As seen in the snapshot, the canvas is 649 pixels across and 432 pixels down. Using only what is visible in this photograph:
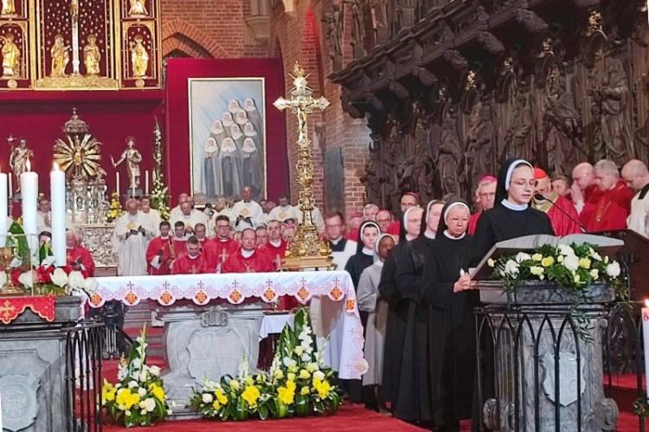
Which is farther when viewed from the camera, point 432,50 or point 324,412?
point 432,50

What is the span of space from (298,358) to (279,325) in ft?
6.96

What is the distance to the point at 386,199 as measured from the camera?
18312mm

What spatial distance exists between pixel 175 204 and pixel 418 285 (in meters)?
17.4

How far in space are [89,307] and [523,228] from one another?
16.1ft

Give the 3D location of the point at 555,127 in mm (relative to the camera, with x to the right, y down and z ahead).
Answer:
(2231, -854, 12266)

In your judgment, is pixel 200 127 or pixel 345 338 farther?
pixel 200 127

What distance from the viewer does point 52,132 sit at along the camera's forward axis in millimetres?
27438

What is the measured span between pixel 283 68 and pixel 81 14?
4614mm

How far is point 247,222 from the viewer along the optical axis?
861 inches

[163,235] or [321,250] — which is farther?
[163,235]

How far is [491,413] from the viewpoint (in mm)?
6246

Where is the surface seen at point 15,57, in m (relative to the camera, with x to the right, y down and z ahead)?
(-6.52, -3.34, 26.73)

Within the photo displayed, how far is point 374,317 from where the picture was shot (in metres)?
10.6

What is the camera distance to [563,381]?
238 inches

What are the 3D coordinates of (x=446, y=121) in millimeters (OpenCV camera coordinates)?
(1508, -1170, 15719)

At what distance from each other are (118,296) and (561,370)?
435 centimetres

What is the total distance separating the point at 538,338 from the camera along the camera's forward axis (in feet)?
19.0

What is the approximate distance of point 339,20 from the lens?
20.7m

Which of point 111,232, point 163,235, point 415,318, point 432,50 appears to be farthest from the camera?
point 111,232

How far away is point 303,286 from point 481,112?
17.3 ft

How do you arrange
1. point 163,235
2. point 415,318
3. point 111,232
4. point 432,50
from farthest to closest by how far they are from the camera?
point 111,232 > point 163,235 > point 432,50 > point 415,318

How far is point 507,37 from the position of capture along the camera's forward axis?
43.4 feet
